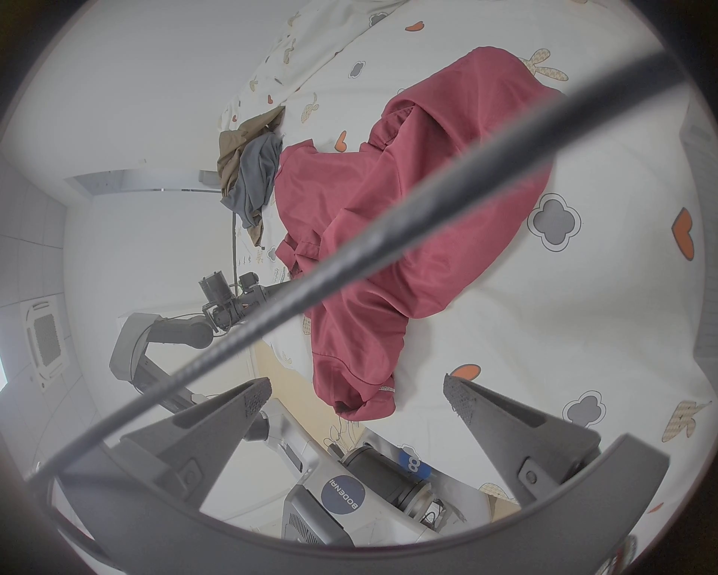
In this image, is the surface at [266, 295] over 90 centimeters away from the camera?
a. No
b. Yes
a.
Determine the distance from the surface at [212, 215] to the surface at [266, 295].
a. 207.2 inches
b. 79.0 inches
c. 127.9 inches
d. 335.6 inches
c.
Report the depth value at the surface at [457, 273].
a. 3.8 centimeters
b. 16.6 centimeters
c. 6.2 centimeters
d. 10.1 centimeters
b.
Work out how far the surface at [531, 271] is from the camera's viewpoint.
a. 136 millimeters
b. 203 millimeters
a.
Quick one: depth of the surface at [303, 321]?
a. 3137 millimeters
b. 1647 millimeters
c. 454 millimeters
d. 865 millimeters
c.
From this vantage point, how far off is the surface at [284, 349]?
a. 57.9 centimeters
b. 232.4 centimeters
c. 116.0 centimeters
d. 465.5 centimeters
a.
